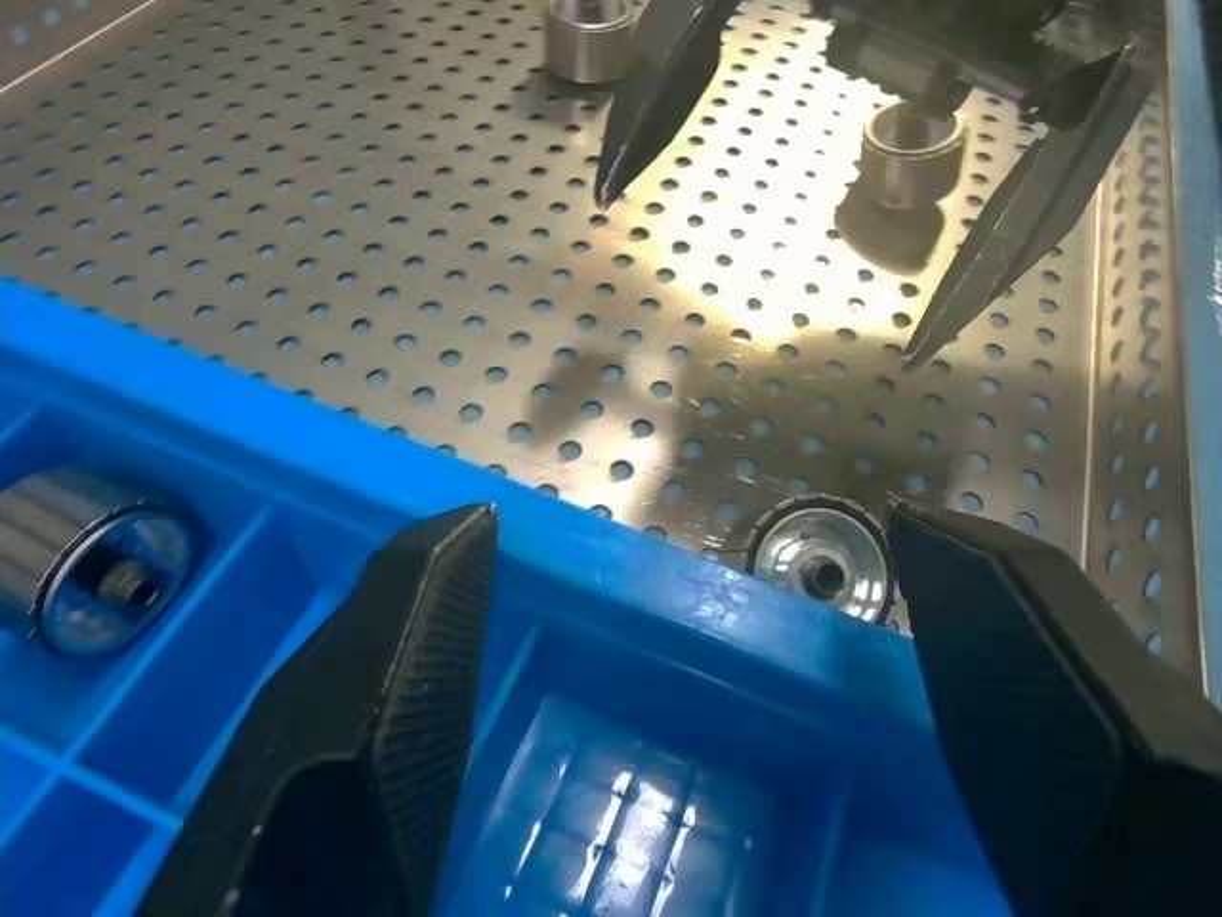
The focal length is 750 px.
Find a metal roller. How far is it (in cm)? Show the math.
Location: (96, 545)
Opposite edges: (97, 472), (97, 652)
Size in the image = 652 - 472 = 180 px
Actual size: about 3.5 cm
Distance = focal length * actual size / size in the image = 750 * 3.5 / 180 = 14.6 cm
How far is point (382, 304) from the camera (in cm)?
23.3
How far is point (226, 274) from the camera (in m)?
0.237
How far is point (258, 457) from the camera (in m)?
0.133
